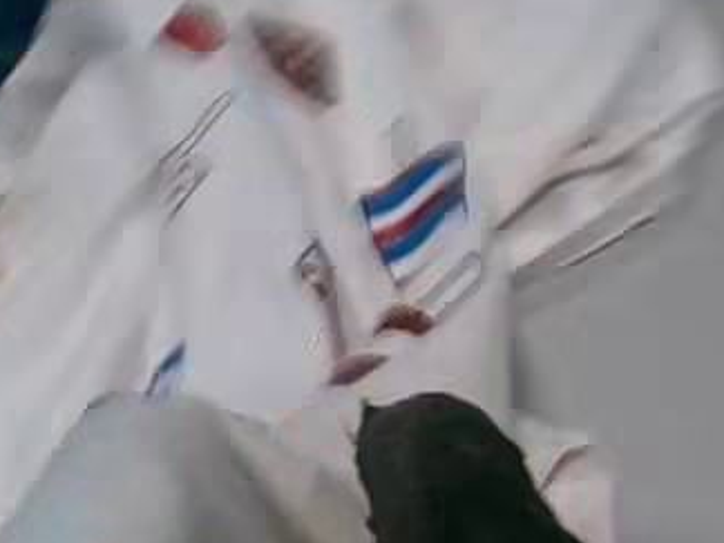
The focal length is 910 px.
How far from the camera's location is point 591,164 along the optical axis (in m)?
0.396

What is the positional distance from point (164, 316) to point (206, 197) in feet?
0.157

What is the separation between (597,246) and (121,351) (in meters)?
0.196

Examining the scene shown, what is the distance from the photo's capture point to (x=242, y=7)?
395 mm

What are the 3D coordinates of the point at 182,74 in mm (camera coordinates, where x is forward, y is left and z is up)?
(370, 74, 81)

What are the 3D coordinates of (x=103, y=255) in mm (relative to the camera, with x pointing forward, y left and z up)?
(326, 96, 7)

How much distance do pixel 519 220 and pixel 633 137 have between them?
0.062 metres

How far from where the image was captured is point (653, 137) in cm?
40.5

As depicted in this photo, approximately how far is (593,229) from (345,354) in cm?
16.7

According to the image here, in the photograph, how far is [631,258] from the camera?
0.373 m

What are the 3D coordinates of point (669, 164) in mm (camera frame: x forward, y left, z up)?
(398, -126, 44)

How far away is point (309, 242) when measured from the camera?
0.285 m

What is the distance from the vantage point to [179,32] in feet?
1.265

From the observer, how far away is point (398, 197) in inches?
11.66

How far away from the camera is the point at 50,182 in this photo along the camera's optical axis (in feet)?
1.181

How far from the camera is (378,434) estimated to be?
0.080 metres

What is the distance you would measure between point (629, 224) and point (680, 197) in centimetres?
2.8
